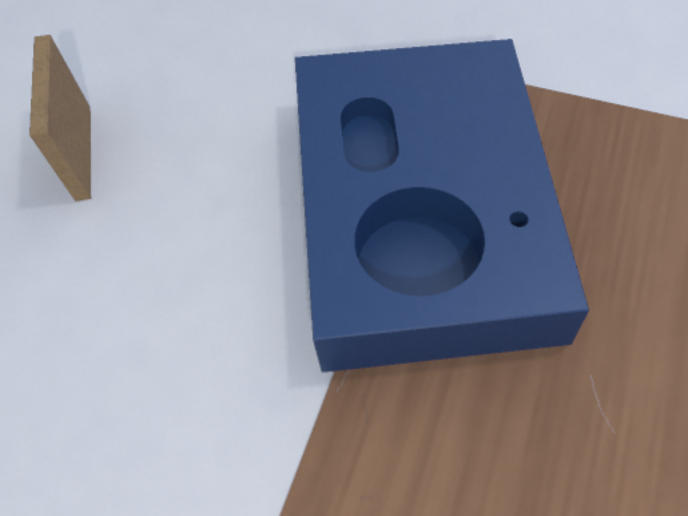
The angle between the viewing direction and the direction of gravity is 33°.
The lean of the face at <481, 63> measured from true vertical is 90°.
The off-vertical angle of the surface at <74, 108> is 0°.
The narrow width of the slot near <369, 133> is 21 mm.
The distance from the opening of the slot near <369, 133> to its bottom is 10 mm.
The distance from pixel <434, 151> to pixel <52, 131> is 140 mm.
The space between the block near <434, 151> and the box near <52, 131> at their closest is 88 mm.
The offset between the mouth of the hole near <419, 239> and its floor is 18 mm.
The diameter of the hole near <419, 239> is 45 mm.
